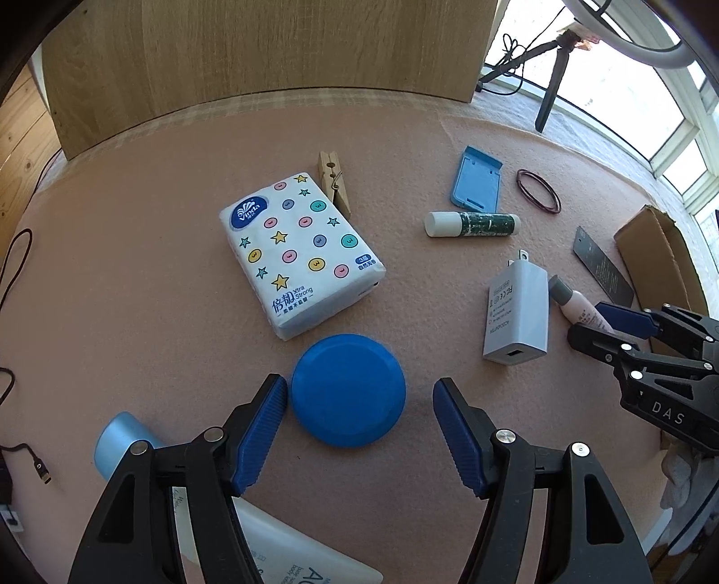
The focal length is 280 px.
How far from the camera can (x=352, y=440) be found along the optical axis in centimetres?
10.8

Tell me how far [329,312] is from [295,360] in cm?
2.9

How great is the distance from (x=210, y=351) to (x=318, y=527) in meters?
0.10

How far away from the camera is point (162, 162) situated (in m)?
0.17

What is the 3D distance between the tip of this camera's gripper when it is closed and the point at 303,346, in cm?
3.2

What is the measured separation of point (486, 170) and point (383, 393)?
199 mm

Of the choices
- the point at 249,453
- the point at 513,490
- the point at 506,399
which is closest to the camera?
the point at 513,490

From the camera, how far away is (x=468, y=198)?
0.18m

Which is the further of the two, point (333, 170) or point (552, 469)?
point (333, 170)

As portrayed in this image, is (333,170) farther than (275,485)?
Yes

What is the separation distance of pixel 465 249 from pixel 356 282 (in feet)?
0.29

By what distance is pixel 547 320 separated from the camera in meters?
0.12

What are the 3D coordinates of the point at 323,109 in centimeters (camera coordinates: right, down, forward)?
(-3.5, -18.6, 21.1)

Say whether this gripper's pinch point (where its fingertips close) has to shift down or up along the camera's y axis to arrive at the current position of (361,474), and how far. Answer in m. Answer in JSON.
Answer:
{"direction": "down", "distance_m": 0.044}

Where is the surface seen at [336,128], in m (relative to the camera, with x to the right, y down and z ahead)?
(-0.021, -0.151, 0.199)

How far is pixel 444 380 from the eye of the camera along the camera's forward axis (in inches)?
4.39

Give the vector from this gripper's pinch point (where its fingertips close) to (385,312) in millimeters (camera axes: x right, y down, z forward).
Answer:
(13, -32, 13)

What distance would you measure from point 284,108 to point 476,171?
0.19 m

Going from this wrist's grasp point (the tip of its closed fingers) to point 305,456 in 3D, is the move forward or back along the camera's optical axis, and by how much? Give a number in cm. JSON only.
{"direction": "back", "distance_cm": 1.8}

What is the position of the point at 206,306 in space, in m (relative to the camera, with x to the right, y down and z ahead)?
(-0.083, 0.000, 0.132)

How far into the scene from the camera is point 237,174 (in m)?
0.17

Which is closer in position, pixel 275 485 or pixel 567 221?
pixel 275 485

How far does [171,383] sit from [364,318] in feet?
0.36

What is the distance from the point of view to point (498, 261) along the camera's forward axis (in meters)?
0.17

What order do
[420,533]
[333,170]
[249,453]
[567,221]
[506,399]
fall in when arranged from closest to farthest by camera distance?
[249,453] < [420,533] < [506,399] < [333,170] < [567,221]

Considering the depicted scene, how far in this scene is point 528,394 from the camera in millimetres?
136

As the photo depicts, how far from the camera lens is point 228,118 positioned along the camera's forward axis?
197 millimetres
